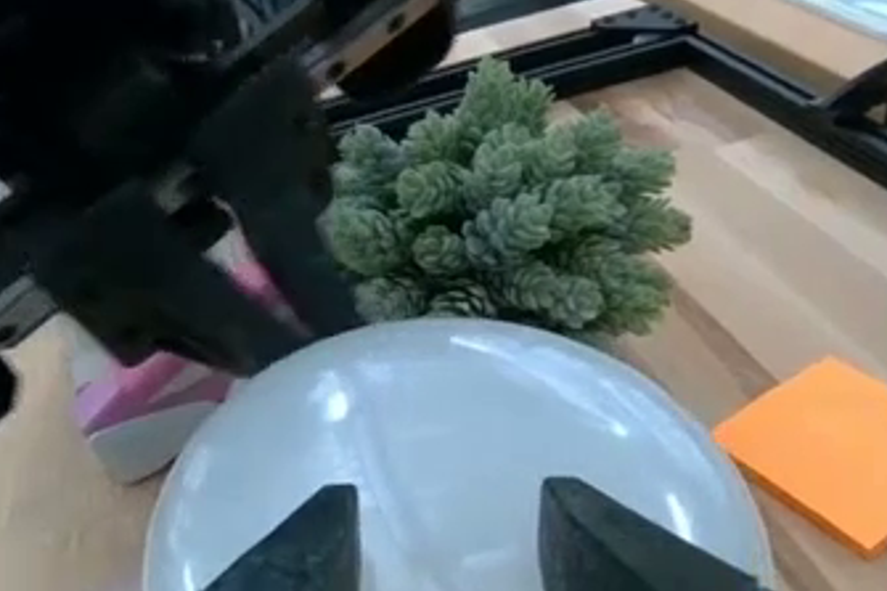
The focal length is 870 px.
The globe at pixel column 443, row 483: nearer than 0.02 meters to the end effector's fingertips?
No
